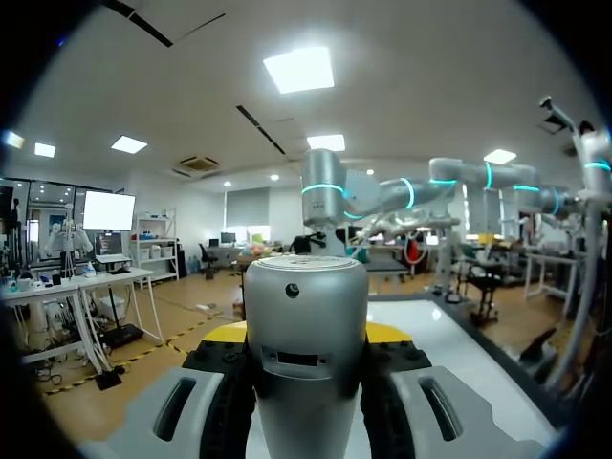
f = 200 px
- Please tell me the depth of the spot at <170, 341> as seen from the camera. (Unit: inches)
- 58.1in.
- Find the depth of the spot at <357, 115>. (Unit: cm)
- 233.3cm.
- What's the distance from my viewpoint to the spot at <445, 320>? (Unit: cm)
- 52.3cm.
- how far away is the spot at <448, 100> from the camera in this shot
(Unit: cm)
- 162.3cm.
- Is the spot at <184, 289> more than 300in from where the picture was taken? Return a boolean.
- False
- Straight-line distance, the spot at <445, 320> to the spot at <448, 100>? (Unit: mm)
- 2547mm.
